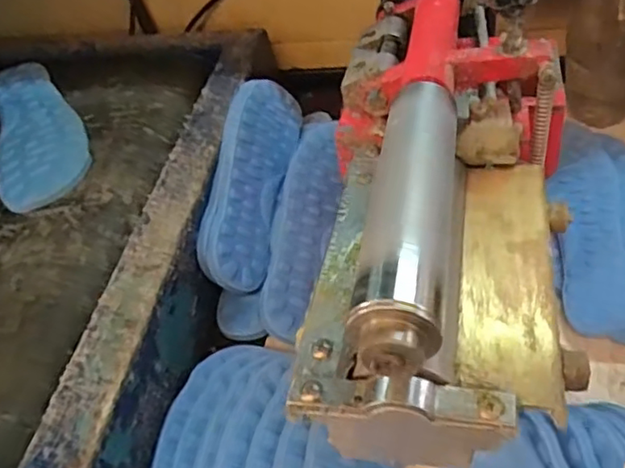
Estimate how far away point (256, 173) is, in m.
0.563
